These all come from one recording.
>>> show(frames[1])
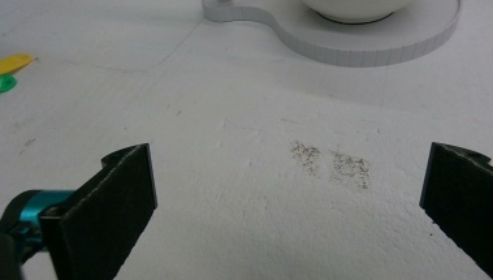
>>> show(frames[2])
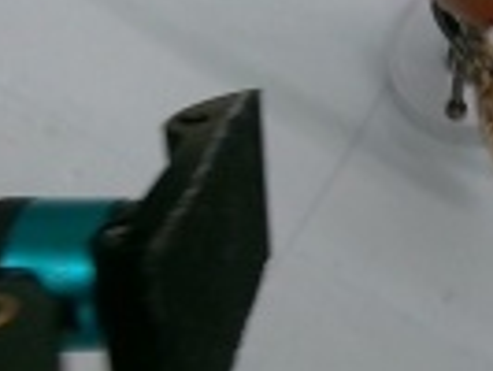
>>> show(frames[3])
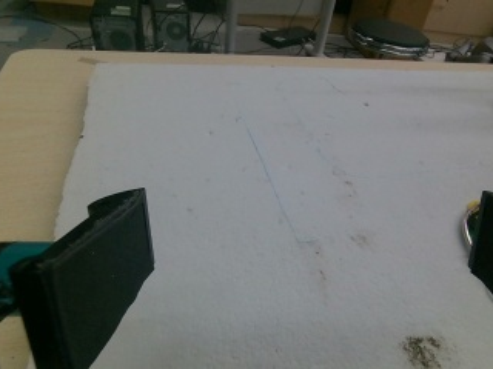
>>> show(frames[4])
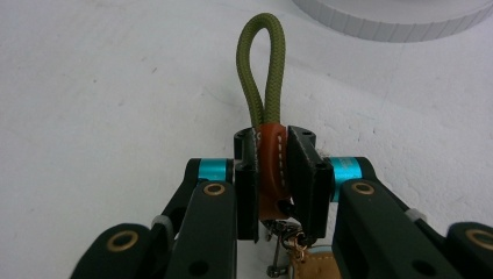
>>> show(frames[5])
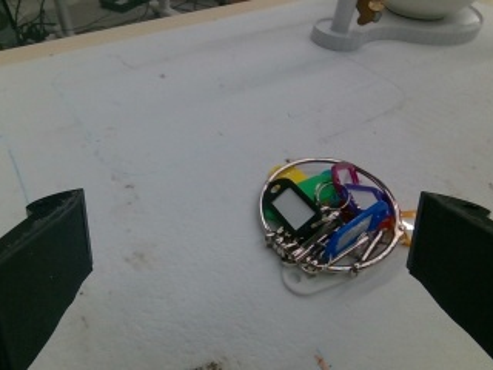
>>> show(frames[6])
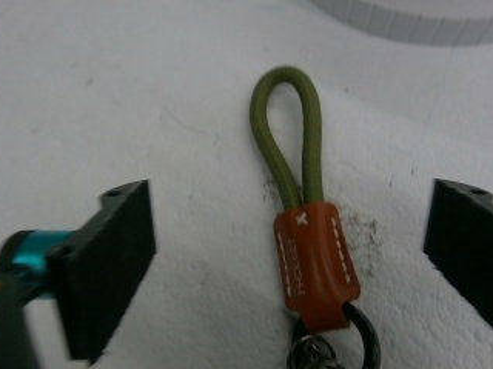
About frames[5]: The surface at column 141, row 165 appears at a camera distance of 23.4 cm.
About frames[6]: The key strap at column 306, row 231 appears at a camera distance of 11.1 cm.
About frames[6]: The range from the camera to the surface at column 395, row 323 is 10.8 cm.
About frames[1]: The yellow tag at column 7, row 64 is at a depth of 32.3 cm.
